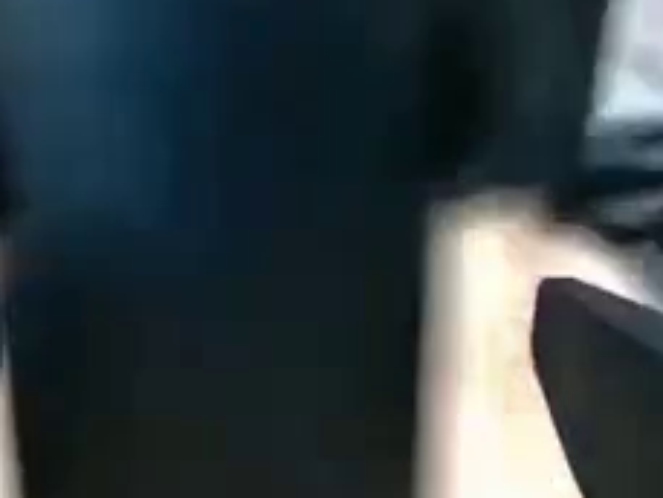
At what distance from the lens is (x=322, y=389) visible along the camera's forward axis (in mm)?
93

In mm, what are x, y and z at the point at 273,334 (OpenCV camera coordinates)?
(-6, 8, 90)

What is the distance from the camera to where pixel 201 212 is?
0.277ft

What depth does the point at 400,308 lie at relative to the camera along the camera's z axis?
9.2 cm

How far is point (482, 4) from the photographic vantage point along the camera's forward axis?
8.3 cm

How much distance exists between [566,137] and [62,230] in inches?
17.92

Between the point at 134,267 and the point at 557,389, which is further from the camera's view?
the point at 557,389

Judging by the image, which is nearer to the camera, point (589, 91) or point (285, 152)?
point (285, 152)

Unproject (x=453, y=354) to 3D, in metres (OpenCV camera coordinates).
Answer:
(0.046, 0.041, 0.392)

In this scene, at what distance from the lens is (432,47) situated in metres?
0.084

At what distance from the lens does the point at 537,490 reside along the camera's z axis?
324mm

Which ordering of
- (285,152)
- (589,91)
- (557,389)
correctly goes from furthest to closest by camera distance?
(589,91) → (557,389) → (285,152)

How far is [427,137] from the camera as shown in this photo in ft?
0.285

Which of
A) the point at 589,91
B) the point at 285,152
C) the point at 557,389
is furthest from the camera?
the point at 589,91

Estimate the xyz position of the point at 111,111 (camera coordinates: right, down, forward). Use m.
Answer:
(-0.019, -0.012, 0.080)

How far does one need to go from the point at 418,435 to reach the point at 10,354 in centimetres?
4.2

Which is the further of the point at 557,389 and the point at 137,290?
the point at 557,389

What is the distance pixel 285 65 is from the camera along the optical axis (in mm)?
82

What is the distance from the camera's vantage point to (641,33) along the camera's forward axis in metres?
3.391

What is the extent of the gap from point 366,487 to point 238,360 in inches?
0.77

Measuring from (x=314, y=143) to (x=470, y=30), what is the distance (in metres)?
0.017

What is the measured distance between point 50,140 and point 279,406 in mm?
34
